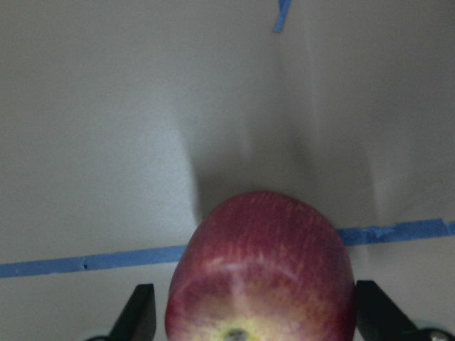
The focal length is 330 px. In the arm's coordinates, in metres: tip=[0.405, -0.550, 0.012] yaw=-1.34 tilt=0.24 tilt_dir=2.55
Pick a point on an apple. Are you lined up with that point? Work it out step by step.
Apple: at (263, 273)
Where the gripper would land: (256, 270)
Error right in the picture ≈ 0.008 m
Error up in the picture ≈ 0.037 m
Picture right, in the arm's axes = (cos(yaw), sin(yaw)) = (cos(-1.34), sin(-1.34)) = (0.229, -0.973)
Picture up, in the arm's axes = (-sin(yaw), cos(yaw)) = (0.973, 0.229)
Move = error right * picture right + error up * picture up = 0.008 * (0.229, -0.973) + 0.037 * (0.973, 0.229) = (0.038, 0.001) m
New position = tip + move = (0.405, -0.550) + (0.038, 0.001) = (0.443, -0.549) m
Distance to move = sqrt(0.038^2 + 0.001^2) = 0.038 m
Lined up (within 0.02 m)? 0.038 >= 0.02, so no
